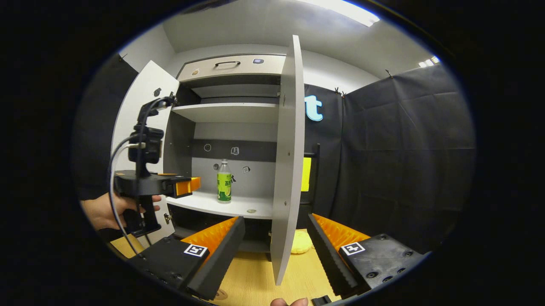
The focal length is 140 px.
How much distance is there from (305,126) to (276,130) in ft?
1.34

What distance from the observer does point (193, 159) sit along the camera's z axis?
69.2cm

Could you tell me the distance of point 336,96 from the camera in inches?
44.34

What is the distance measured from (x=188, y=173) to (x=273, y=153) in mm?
501

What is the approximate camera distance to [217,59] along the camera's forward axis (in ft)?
1.39

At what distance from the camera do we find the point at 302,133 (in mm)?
195

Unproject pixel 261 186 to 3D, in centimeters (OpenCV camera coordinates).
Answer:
(-6.6, 19.0, 73.9)

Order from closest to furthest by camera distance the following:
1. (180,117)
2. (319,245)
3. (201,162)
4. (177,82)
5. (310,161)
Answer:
(319,245) → (177,82) → (180,117) → (201,162) → (310,161)

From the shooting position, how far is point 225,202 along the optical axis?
533 mm

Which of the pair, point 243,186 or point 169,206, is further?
point 243,186

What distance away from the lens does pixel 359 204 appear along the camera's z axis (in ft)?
2.70

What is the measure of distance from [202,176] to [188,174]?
8.1cm

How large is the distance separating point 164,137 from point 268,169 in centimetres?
55.1

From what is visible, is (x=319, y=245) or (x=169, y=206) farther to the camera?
(x=169, y=206)

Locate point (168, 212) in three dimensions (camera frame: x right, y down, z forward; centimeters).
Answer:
(-45.1, 27.7, 41.0)

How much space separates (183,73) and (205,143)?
1.509ft

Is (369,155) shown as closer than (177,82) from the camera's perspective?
No

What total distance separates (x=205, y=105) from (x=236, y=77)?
0.595 feet

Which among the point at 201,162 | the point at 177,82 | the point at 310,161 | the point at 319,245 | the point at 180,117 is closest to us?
the point at 319,245

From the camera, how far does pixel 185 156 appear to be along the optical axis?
0.61 m

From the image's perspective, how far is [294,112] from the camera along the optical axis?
20.9cm

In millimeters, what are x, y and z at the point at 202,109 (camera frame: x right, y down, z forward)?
(-286, -216, 464)

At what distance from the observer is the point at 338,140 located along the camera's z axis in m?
1.10
